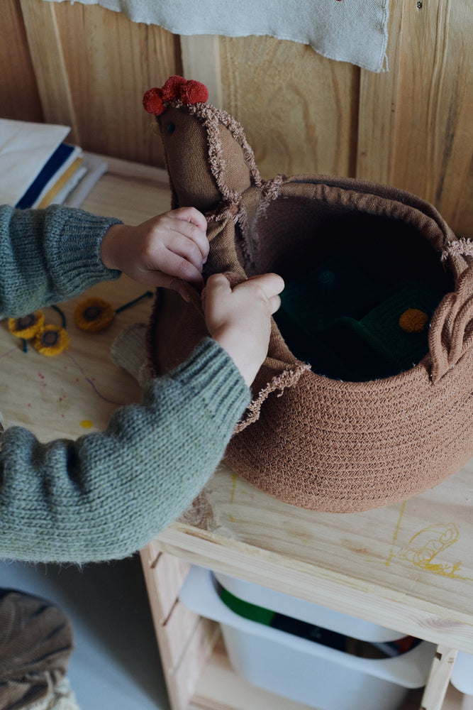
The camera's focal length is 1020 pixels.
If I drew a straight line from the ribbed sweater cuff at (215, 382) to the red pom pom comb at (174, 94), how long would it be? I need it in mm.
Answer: 338 millimetres or so.
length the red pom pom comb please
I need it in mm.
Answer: It's 70 millimetres long.
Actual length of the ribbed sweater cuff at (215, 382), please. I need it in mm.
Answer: Maybe 77 millimetres.
